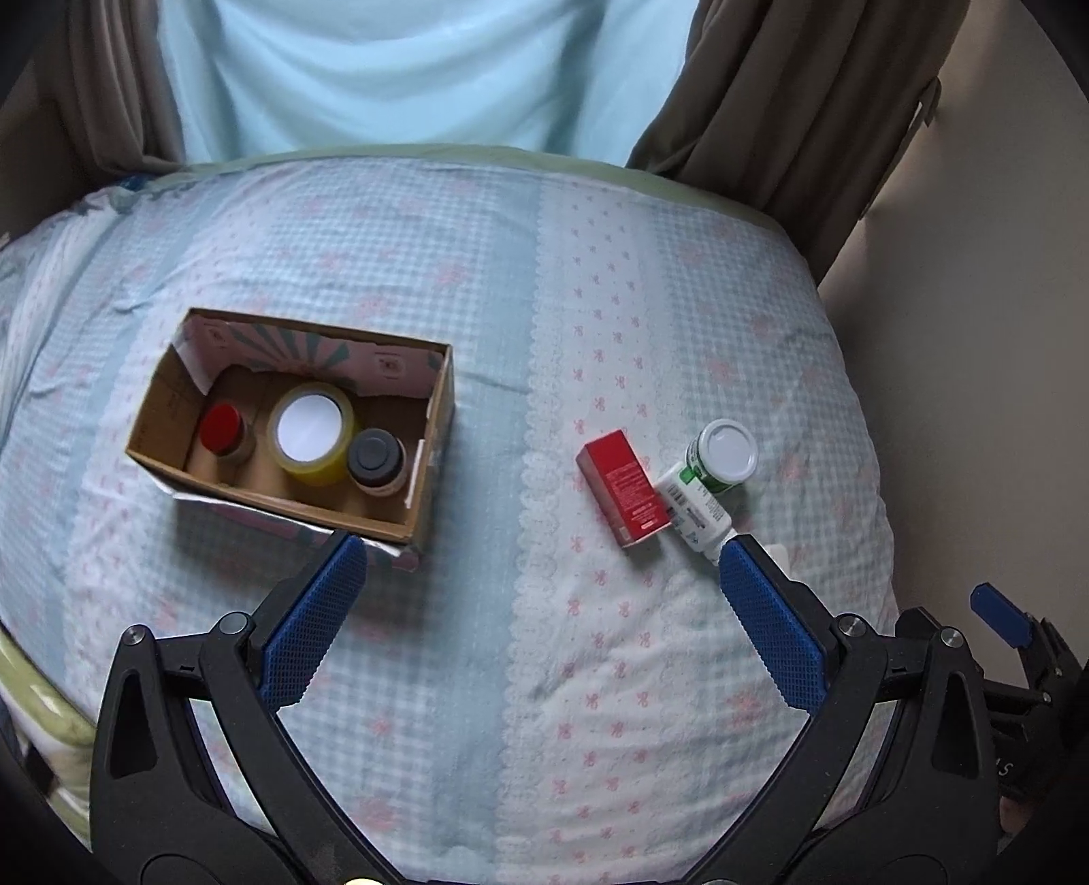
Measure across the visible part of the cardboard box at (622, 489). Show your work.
Real size ≈ 10.2 cm
Edge pixels: (596, 439), (647, 536)
Apparent size = √((647 - 596)² + (536 - 439)²) = 110 px
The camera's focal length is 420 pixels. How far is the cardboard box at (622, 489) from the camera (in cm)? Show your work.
Depth = focal length · real size / apparent size = 420 · 10.2 / 110 = 38.9 cm
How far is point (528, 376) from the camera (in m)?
0.45
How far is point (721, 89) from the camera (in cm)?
50.6
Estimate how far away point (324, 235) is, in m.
0.51
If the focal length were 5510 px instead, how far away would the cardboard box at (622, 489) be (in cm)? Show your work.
Depth = focal length · real size / apparent size = 5510 · 10.2 / 110 = 510.9 cm
